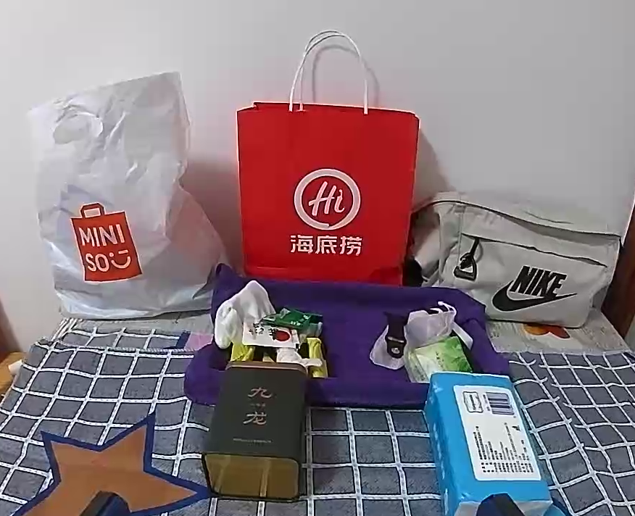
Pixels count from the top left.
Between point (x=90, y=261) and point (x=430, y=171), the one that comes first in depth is point (x=90, y=261).
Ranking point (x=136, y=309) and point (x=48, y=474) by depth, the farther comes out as point (x=136, y=309).
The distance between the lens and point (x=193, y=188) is 69.3 cm.
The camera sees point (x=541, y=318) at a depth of 62.8 cm.
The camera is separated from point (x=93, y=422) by 40.7 cm.
